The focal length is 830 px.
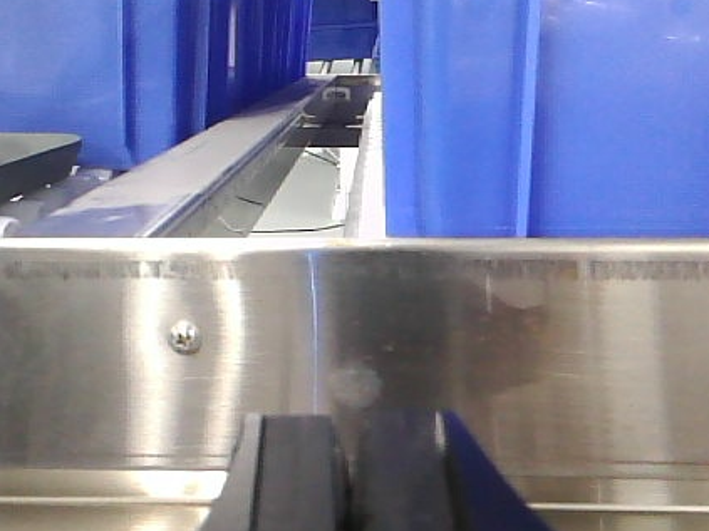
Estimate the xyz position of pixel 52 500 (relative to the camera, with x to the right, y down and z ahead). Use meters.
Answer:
(-0.089, 0.070, 0.248)

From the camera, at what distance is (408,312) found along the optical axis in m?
0.225

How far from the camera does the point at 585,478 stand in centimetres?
23.9

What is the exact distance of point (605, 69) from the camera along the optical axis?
0.217 m

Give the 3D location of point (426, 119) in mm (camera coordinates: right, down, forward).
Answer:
(20, -40, 226)

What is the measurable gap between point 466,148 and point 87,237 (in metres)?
0.107

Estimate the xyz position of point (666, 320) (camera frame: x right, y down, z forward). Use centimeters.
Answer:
(8.4, 1.5, 22.5)

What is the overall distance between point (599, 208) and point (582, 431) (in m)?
0.062

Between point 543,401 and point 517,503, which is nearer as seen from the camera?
point 517,503

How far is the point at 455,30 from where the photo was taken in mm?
215

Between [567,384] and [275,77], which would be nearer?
[567,384]

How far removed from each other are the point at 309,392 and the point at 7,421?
87 millimetres

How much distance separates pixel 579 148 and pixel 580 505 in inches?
4.05

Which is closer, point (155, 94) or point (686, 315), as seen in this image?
point (686, 315)

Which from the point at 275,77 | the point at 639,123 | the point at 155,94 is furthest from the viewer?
the point at 275,77

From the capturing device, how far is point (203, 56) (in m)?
0.484

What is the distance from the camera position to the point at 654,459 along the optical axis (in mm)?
235

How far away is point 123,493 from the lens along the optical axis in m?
0.246

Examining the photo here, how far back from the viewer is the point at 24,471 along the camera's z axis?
24.4cm

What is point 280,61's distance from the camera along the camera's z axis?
777 millimetres

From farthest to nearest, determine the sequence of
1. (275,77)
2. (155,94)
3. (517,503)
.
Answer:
(275,77) → (155,94) → (517,503)

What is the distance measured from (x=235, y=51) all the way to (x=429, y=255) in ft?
1.257

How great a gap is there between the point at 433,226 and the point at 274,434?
13.7 centimetres
